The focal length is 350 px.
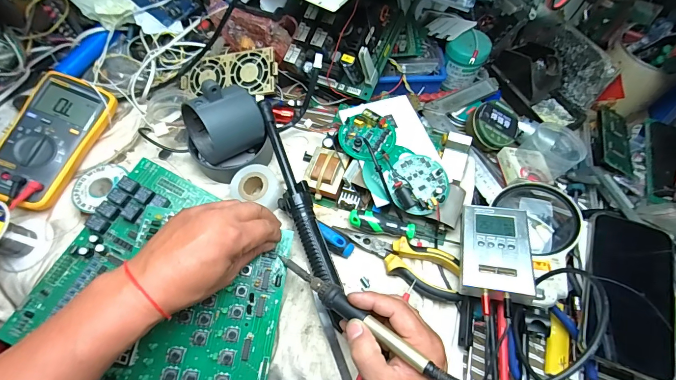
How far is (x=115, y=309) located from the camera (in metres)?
0.257

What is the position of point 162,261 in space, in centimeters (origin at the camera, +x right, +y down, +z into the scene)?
(-14.3, 5.8, 27.9)

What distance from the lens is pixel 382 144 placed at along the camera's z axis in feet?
1.421

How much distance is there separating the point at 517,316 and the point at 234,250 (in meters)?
0.300

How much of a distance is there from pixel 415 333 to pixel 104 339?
9.45 inches

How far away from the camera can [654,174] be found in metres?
0.446

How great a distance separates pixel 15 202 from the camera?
399 millimetres

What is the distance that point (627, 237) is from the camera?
406 mm

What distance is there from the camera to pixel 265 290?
371 millimetres

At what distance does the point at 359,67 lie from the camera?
0.446 meters

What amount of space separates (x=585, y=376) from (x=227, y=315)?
0.374 metres

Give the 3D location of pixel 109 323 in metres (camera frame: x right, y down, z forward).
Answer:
(-0.168, 0.098, 0.252)

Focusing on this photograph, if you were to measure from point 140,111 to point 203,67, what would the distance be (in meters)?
0.111

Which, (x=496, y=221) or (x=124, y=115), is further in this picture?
(x=124, y=115)

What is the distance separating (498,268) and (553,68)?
327 mm

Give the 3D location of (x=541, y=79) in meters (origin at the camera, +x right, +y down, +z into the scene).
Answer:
(0.293, -0.159, 0.504)

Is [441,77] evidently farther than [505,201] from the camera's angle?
Yes

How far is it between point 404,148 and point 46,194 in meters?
0.447

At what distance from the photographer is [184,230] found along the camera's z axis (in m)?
0.293

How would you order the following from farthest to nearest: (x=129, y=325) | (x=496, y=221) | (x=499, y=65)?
(x=499, y=65) → (x=496, y=221) → (x=129, y=325)

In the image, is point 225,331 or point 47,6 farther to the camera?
point 47,6

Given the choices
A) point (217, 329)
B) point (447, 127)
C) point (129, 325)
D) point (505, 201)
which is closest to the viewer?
point (129, 325)

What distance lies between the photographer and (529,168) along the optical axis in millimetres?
461
